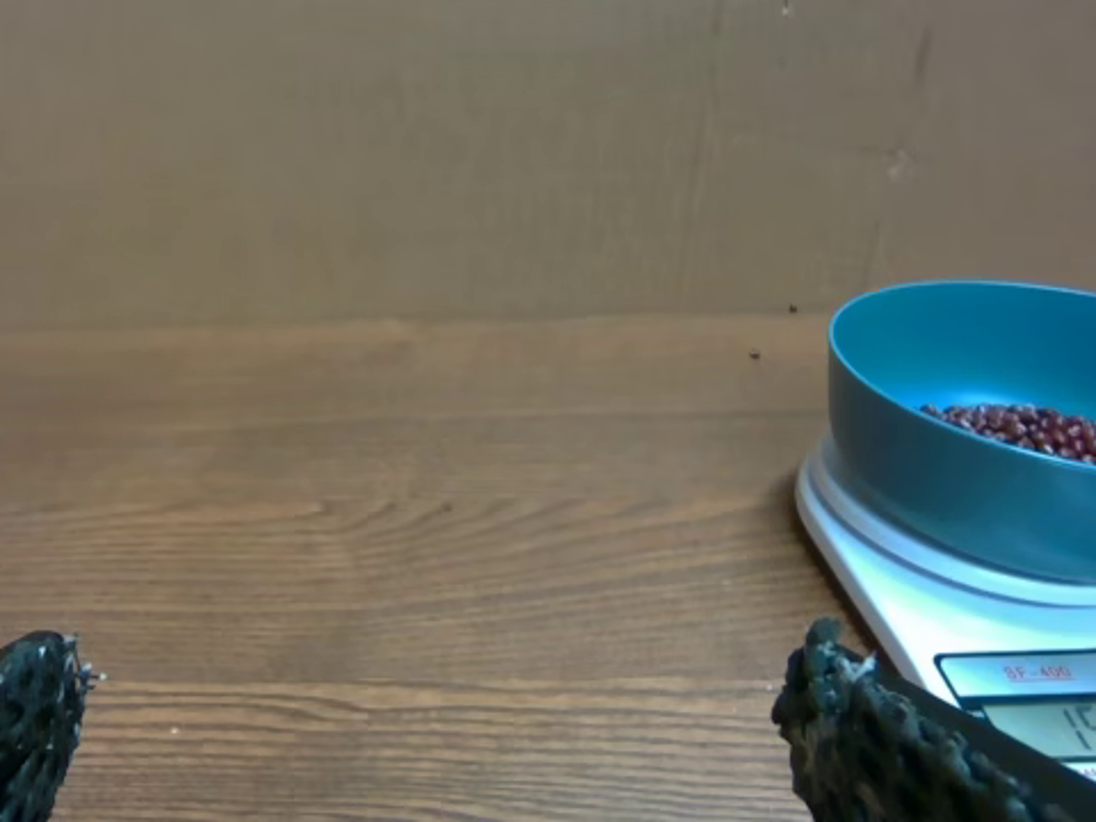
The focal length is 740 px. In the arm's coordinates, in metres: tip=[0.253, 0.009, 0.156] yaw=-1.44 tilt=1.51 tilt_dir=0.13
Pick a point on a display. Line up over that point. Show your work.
Display: pixel (1076, 729)
Going straight down, the gripper lands: below the image
Offset right in the image: about 0.209 m
Offset up in the image: about 0.097 m
Image right, in the arm's axes = (cos(yaw), sin(yaw)) = (cos(-1.44), sin(-1.44)) = (0.130, -0.991)
Image up, in the arm's axes = (-sin(yaw), cos(yaw)) = (0.991, 0.130)
Move = offset right * image right + offset up * image up = 0.209 * (0.130, -0.991) + 0.097 * (0.991, 0.130) = (0.123, -0.195) m
Target = tip + move = (0.253, 0.009) + (0.123, -0.195) = (0.376, -0.186) m
Distance to move = sqrt(0.123^2 + (-0.195)^2) = 0.231 m
Already lined up (within 0.02 m)? 0.231 >= 0.02, so no
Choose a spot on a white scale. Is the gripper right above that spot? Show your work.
White scale: pixel (1037, 651)
Going straight down, the gripper lands: below the image
Offset right in the image: about 0.215 m
Offset up in the image: about 0.126 m
Image right, in the arm's axes = (cos(yaw), sin(yaw)) = (cos(-1.44), sin(-1.44)) = (0.130, -0.991)
Image up, in the arm's axes = (-sin(yaw), cos(yaw)) = (0.991, 0.130)
Move = offset right * image right + offset up * image up = 0.215 * (0.130, -0.991) + 0.126 * (0.991, 0.130) = (0.153, -0.197) m
Target = tip + move = (0.253, 0.009) + (0.153, -0.197) = (0.406, -0.188) m
Distance to move = sqrt(0.153^2 + (-0.197)^2) = 0.249 m
Lined up (within 0.02 m)? 0.249 >= 0.02, so no
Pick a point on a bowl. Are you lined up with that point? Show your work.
Bowl: pixel (971, 341)
Going straight down, the gripper lands: below the image
Offset right in the image: about 0.262 m
Offset up in the image: about 0.273 m
Image right, in the arm's axes = (cos(yaw), sin(yaw)) = (cos(-1.44), sin(-1.44)) = (0.130, -0.991)
Image up, in the arm's axes = (-sin(yaw), cos(yaw)) = (0.991, 0.130)
Move = offset right * image right + offset up * image up = 0.262 * (0.130, -0.991) + 0.273 * (0.991, 0.130) = (0.305, -0.224) m
Target = tip + move = (0.253, 0.009) + (0.305, -0.224) = (0.558, -0.215) m
Distance to move = sqrt(0.305^2 + (-0.224)^2) = 0.378 m
Lined up (within 0.02 m)? 0.378 >= 0.02, so no
